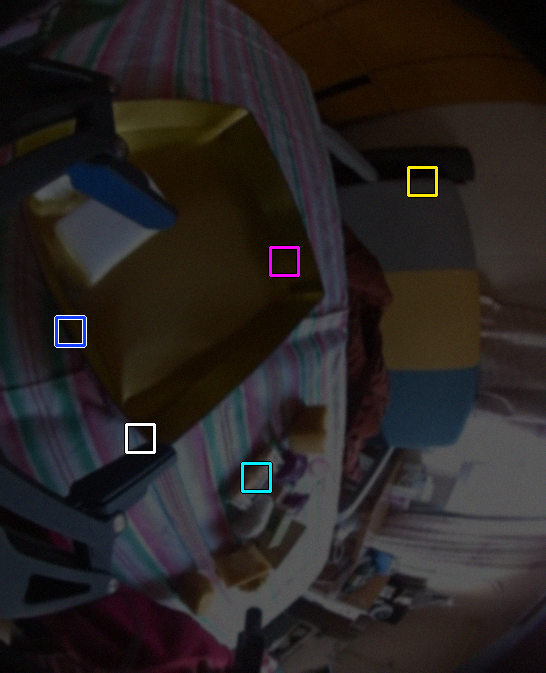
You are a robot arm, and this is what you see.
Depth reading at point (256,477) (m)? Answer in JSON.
{"answer_m": 0.304}
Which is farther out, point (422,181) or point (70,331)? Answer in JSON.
{"answer": "point (422,181)"}
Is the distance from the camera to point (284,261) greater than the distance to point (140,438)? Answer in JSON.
{"answer": true}
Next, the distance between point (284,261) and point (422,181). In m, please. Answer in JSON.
{"answer_m": 0.877}
